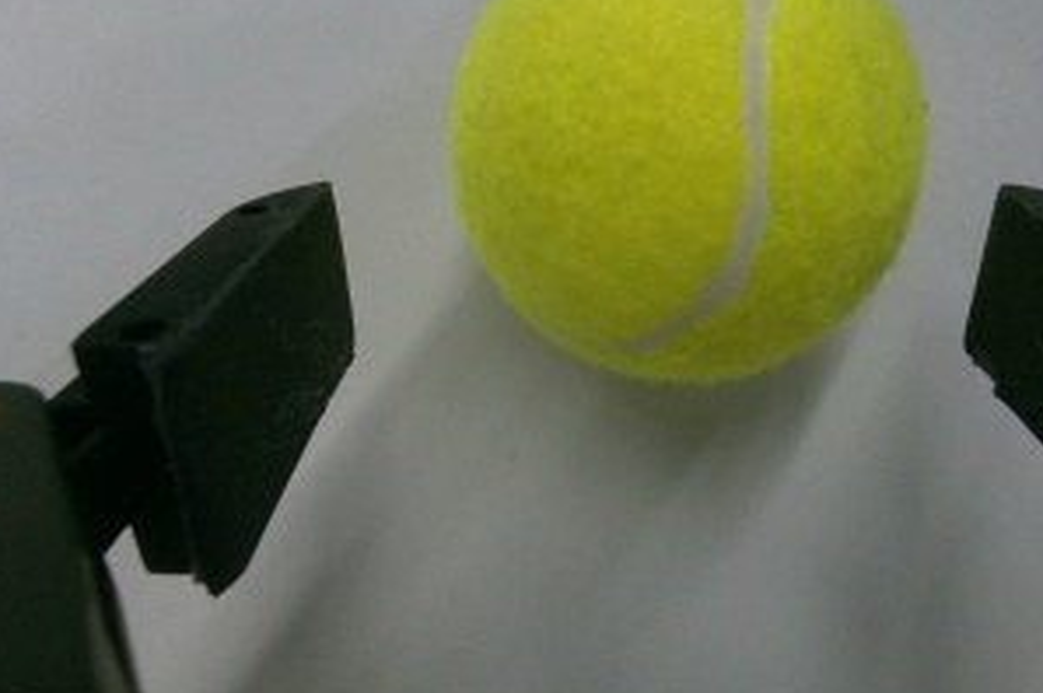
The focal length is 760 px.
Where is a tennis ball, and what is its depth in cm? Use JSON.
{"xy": [691, 106], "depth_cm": 8.3}
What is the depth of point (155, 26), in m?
0.147
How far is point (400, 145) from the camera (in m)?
0.142
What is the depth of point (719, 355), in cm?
9.6
